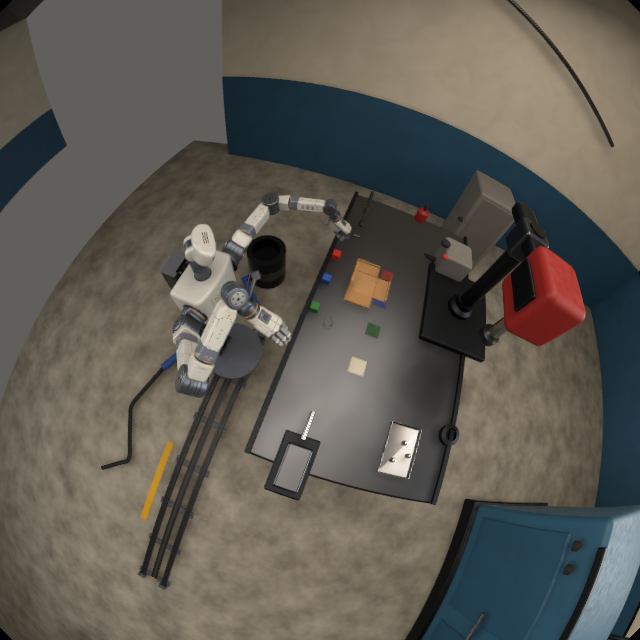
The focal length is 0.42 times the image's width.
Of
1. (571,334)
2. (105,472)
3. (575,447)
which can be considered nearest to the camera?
(105,472)

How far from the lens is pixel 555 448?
210.8cm

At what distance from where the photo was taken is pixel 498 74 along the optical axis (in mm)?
1464

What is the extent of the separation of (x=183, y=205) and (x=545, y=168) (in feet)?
15.238

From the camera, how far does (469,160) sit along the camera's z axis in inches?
98.82

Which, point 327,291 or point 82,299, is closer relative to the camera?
point 327,291

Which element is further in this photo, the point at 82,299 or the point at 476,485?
the point at 82,299

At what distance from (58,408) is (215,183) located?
11.169 ft

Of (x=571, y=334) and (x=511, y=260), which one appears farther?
(x=571, y=334)

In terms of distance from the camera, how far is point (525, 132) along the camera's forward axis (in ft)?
6.105

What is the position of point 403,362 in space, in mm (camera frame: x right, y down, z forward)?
(476, 242, 1463)

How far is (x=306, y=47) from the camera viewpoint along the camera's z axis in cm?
189.5

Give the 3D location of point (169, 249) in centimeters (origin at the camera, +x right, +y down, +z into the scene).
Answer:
(-170.5, -79.9, 263.1)

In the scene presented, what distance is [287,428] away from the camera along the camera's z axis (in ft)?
4.060

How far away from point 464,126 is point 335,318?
9.164 feet

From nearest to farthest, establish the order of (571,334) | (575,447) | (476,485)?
1. (476,485)
2. (575,447)
3. (571,334)

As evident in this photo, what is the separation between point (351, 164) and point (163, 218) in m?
2.583

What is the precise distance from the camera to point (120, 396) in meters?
1.897

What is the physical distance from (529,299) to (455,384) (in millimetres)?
838

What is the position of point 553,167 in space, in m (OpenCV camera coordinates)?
(2.856, -1.866, 1.992)

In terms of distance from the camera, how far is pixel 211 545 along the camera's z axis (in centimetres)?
148.6

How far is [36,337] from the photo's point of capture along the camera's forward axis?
191.4 cm

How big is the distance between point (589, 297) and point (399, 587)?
5.357 m
